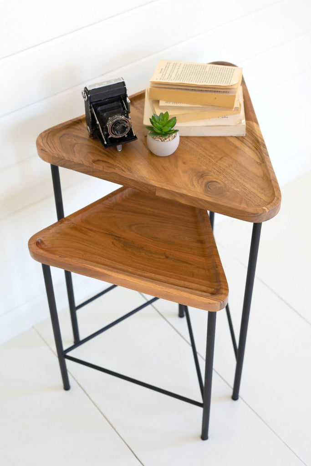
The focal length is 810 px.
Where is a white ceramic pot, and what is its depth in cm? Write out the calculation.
Pixel: (162, 146)
Endpoints: (148, 146), (177, 145)
Apparent size = √((177 − 148)² + (146 − 145)²) = 29 px
Real size ≈ 5.8 cm
Depth = focal length × real size / apparent size = 810 × 5.8 / 29 = 162.0 cm
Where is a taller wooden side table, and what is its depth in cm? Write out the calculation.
Pixel: (179, 180)
Endpoints: (48, 129), (270, 218)
Apparent size = √((270 − 48)² + (218 − 129)²) = 239 px
Real size ≈ 46.2 cm
Depth = focal length × real size / apparent size = 810 × 46.2 / 239 = 156.6 cm
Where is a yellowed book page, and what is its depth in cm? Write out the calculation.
Pixel: (196, 74)
Endpoints: (155, 71), (240, 76)
Apparent size = √((240 − 155)² + (76 − 71)²) = 85 px
Real size ≈ 17.3 cm
Depth = focal length × real size / apparent size = 810 × 17.3 / 85 = 164.9 cm
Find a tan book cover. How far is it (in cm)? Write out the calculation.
Pixel: (204, 124)
Endpoints: (143, 117), (245, 126)
Apparent size = √((245 − 143)² + (126 − 117)²) = 102 px
Real size ≈ 20.6 cm
Depth = focal length × real size / apparent size = 810 × 20.6 / 102 = 163.6 cm
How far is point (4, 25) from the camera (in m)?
1.560
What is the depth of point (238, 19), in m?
1.913
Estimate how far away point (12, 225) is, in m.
1.847
